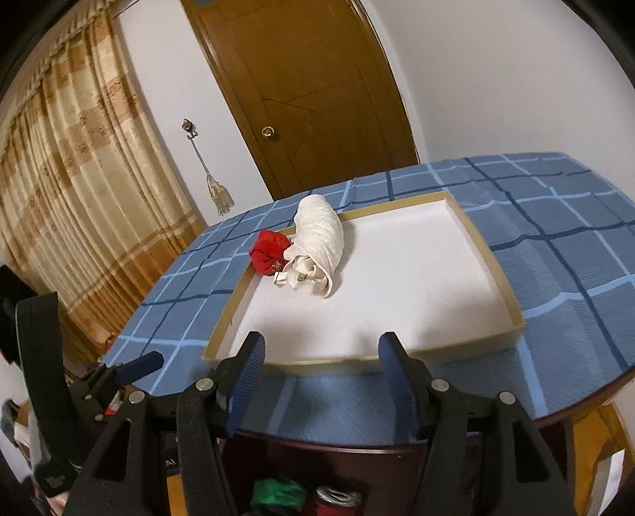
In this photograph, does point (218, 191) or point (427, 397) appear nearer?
point (427, 397)

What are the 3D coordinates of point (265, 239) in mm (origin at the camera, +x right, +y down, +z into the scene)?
(-80, -49, 354)

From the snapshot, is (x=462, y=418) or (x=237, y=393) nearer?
(x=462, y=418)

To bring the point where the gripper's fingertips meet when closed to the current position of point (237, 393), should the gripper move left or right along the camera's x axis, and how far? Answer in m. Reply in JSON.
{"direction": "left", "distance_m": 0.031}

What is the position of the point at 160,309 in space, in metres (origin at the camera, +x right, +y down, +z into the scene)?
(-0.335, 0.077, 0.431)

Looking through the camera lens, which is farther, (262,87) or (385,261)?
(262,87)

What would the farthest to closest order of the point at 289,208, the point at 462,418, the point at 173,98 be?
1. the point at 173,98
2. the point at 289,208
3. the point at 462,418

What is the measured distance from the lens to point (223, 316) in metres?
0.282

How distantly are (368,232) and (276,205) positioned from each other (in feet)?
1.198

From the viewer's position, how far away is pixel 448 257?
0.843 ft

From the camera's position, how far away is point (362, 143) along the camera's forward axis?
1.217 meters

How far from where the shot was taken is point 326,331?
245 millimetres

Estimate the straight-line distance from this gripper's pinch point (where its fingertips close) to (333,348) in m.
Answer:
0.102

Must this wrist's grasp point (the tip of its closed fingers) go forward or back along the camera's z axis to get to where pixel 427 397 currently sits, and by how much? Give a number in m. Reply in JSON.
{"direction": "back", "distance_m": 0.059}

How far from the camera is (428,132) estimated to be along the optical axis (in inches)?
44.51

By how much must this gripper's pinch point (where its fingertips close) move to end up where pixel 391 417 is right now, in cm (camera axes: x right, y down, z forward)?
(5.1, 6.9, 2.2)

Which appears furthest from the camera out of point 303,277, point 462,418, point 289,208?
point 289,208

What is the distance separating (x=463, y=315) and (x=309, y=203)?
9.81 inches

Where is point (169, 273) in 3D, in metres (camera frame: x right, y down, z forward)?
(-0.406, 0.001, 0.569)

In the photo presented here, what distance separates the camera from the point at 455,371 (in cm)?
15.8

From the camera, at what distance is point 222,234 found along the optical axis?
2.064 ft

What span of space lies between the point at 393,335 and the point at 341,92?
1366mm

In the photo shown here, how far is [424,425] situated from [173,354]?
35.4cm

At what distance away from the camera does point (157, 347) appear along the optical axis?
0.329 meters

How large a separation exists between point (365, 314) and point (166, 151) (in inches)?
55.76

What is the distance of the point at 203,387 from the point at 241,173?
1355 millimetres

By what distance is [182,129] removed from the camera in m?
1.011
